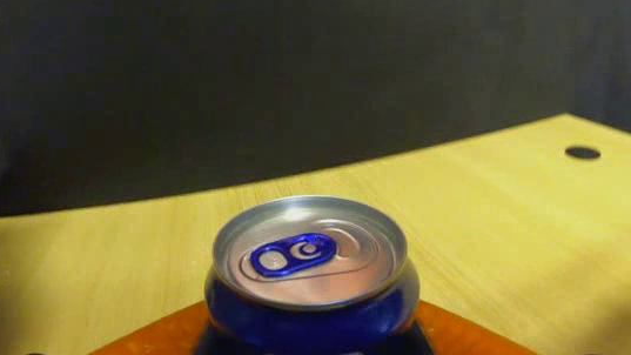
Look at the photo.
[INFO] straight-line distance pixel <46, 296> to pixel <272, 272> (mm): 345
[INFO] estimated depth of pixel <51, 228> (mm): 396
[INFO] pixel <246, 71> camera distance (mm): 379
[INFO] Distance (pixel <51, 228>, pixel <246, 71>) (mm): 340
[INFO] pixel <46, 296> compared to pixel <272, 272>, nearer: pixel <272, 272>
[INFO] depth at pixel <6, 189> (mm): 365
[INFO] nearest to cam (pixel <217, 68>|pixel <596, 107>): pixel <217, 68>
[INFO] straight-line distance pixel <6, 189> to pixel <217, 68> (mm): 335
